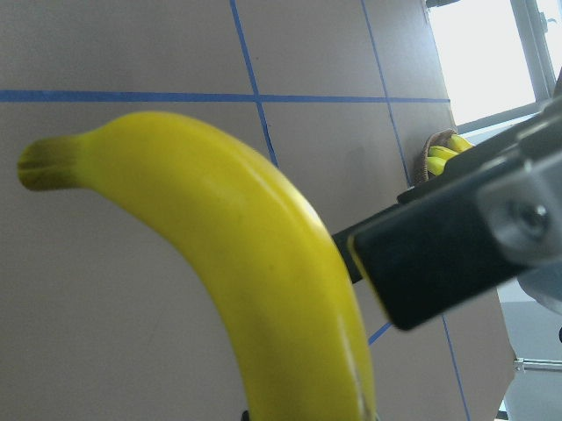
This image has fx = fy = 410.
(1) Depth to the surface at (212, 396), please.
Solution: 42 cm
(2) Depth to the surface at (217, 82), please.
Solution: 50 cm
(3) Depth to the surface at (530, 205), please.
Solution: 9 cm
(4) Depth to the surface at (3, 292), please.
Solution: 30 cm
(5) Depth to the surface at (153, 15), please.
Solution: 44 cm
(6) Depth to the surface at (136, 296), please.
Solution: 38 cm
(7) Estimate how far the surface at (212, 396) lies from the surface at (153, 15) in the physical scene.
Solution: 41 cm
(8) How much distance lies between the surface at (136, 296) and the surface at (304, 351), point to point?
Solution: 31 cm
